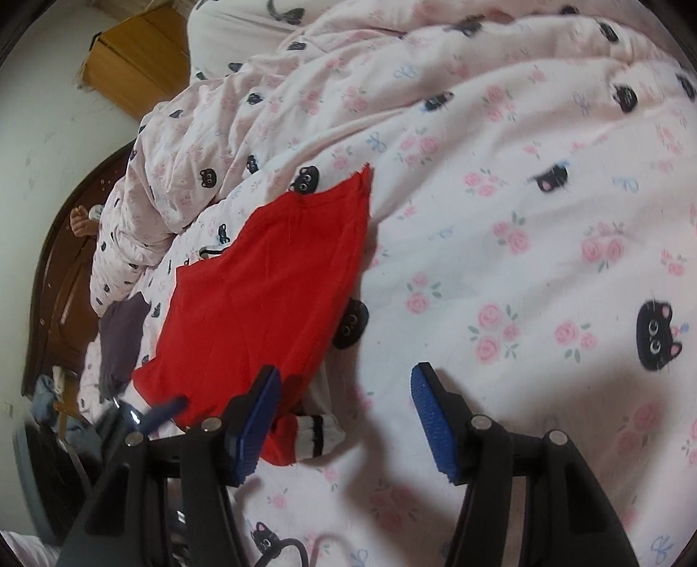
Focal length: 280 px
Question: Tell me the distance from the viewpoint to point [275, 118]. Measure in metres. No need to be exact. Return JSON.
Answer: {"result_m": 0.26}

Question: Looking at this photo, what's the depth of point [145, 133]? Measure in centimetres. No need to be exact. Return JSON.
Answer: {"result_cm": 36}

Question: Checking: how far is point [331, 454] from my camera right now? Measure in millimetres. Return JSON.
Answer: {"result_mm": 131}

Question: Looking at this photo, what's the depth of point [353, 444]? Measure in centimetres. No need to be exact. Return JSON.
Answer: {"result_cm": 13}

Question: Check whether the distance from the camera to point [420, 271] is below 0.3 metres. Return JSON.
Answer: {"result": true}

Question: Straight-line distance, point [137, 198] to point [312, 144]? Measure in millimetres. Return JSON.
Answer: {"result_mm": 433}

